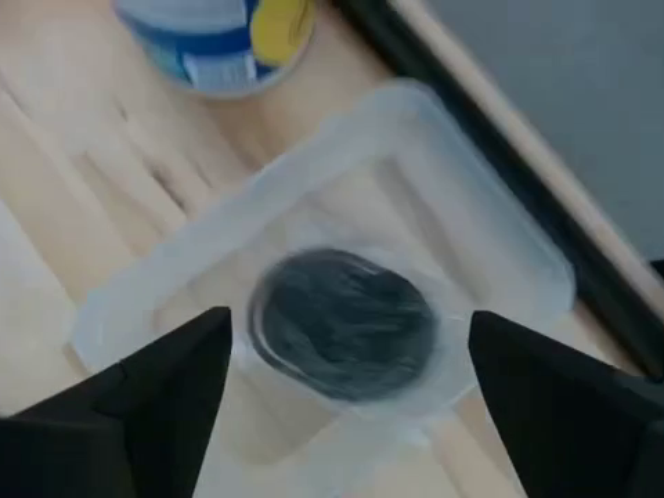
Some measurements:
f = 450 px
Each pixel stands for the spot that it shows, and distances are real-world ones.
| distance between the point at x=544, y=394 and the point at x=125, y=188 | 242 millimetres |
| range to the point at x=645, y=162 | 1231 millimetres |
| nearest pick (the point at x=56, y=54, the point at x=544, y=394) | the point at x=544, y=394 |
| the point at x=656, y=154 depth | 1236 millimetres |
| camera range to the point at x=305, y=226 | 258 millimetres |
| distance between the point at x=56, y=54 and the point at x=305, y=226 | 184 millimetres |
